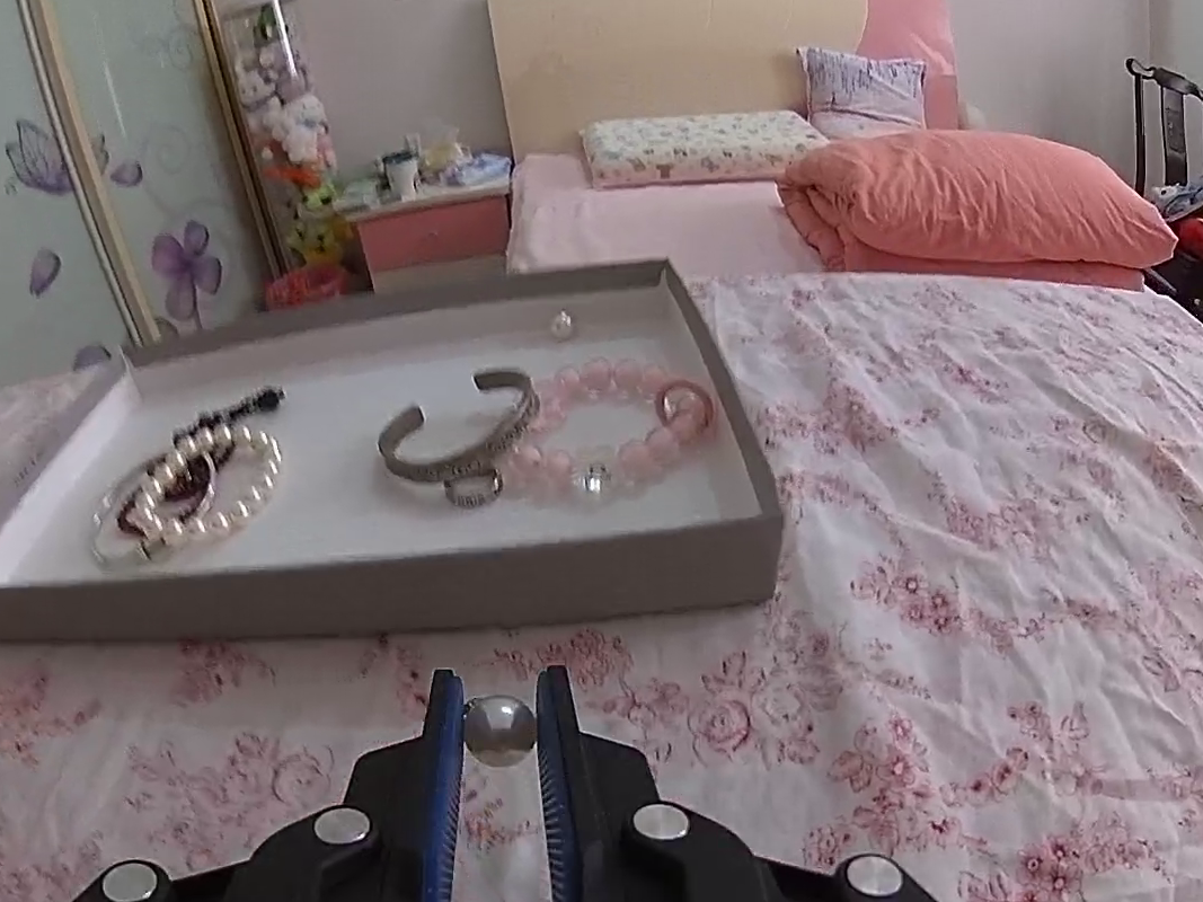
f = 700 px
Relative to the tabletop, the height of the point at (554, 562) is 0.028 metres.
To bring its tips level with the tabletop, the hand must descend 0.048 metres.
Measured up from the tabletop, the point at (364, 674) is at 0.000 metres.
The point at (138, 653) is 0.000 metres above the tabletop.
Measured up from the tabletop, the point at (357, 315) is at 0.021 metres.
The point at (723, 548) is 0.026 metres above the tabletop.
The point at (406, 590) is 0.021 metres above the tabletop.
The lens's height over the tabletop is 0.159 metres.
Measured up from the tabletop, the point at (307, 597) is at 0.021 metres.
